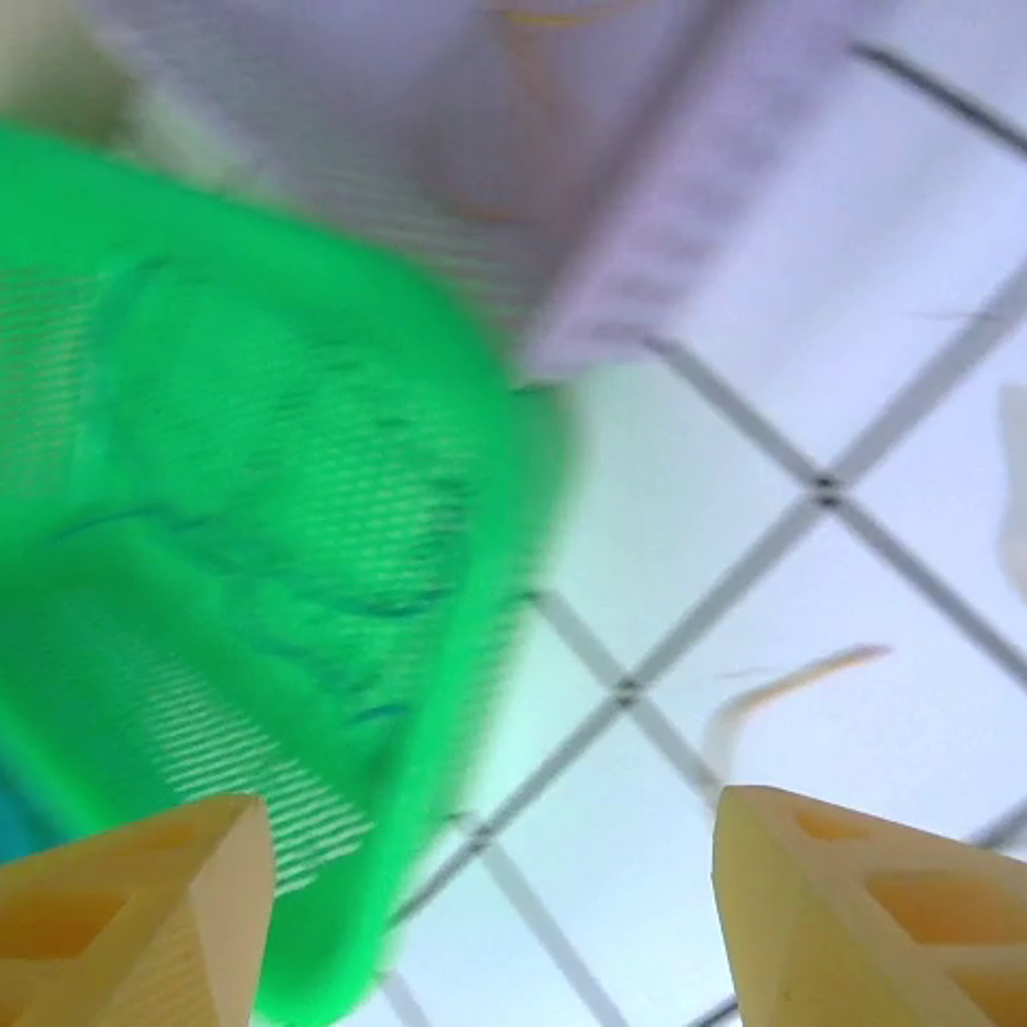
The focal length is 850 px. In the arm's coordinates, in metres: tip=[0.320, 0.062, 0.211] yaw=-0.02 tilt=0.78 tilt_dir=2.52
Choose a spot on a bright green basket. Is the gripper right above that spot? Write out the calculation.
Bright green basket: pixel (227, 480)
Spot straight below the gripper: (911, 605)
Gap right in the picture: about -0.308 m
Gap up in the picture: about 0.041 m
Picture right, in the arm's axes = (cos(yaw), sin(yaw)) = (cos(-0.02), sin(-0.02)) = (1.000, -0.020)
Picture up, in the arm's axes = (-sin(yaw), cos(yaw)) = (0.020, 1.000)
Move = gap right * picture right + gap up * picture up = -0.308 * (1.000, -0.020) + 0.041 * (0.020, 1.000) = (-0.307, 0.047) m
Target = tip + move = (0.320, 0.062) + (-0.307, 0.047) = (0.013, 0.109) m
Distance to move = sqrt((-0.307)^2 + 0.047^2) = 0.311 m
Lined up (within 0.02 m)? 0.311 >= 0.02, so no
